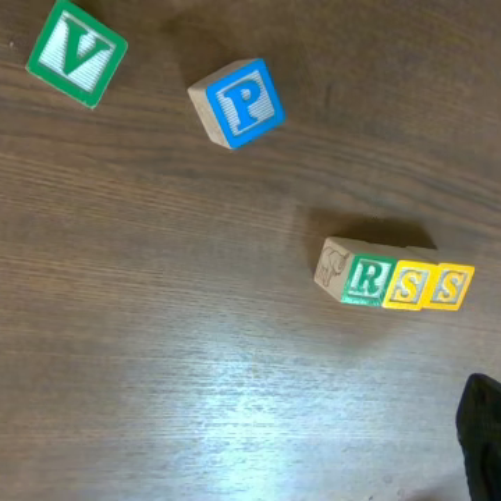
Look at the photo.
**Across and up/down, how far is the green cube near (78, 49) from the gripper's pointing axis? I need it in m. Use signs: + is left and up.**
[+0.050, +0.066]

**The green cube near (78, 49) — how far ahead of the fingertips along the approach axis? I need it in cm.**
12.1

